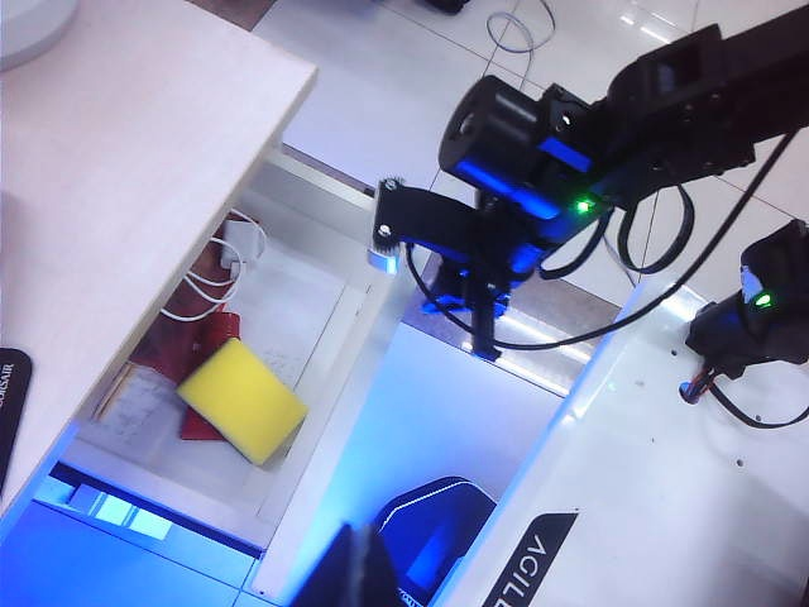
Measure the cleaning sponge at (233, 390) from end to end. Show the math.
True span ≈ 10.2 cm
Opposite edges: (205, 362), (283, 440)
Span in the image = √((283 - 205)² + (440 - 362)²) = 110 px
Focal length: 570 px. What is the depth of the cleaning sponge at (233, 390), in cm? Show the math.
Depth = focal length · true span / span in the image = 570 · 10.2 / 110 = 52.9 cm
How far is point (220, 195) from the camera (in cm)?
47.0
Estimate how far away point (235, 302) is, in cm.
60.6
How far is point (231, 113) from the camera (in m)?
0.506
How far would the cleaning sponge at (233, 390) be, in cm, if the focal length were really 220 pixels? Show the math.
Depth = focal length · true span / span in the image = 220 · 10.2 / 110 = 20.4 cm
